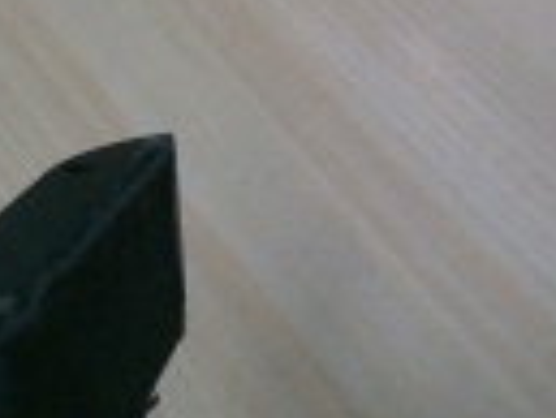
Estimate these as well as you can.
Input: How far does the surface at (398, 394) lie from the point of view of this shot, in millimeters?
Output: About 129 millimeters.
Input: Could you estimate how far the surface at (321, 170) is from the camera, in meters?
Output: About 0.149 meters.
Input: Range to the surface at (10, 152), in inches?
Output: About 6.4 inches.
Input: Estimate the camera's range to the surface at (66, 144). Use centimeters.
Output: About 16.2 centimeters.
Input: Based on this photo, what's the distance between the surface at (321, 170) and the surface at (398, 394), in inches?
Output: About 1.5 inches.
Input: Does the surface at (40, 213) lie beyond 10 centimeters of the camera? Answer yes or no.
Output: No.
